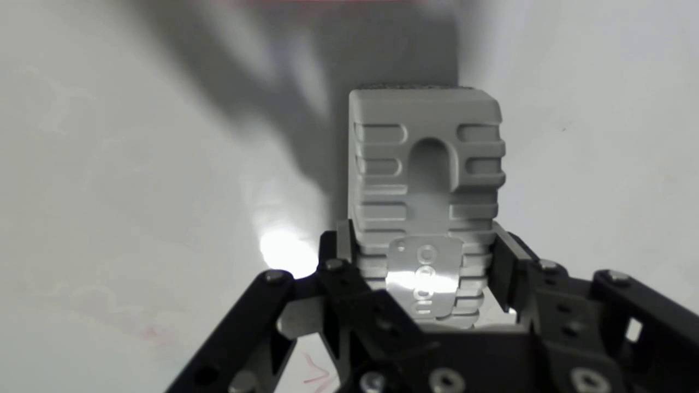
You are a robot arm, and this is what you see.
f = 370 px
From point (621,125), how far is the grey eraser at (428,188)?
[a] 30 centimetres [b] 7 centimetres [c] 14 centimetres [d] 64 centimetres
c
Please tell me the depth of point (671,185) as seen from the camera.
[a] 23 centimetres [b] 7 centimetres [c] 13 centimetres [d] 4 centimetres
a
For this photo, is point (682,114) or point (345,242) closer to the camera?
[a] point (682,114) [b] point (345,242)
b
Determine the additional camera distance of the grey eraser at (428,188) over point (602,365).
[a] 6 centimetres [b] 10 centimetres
a
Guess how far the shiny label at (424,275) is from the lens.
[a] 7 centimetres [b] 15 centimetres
b
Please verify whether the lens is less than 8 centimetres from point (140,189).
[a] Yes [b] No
b
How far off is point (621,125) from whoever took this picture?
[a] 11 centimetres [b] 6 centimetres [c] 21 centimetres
c
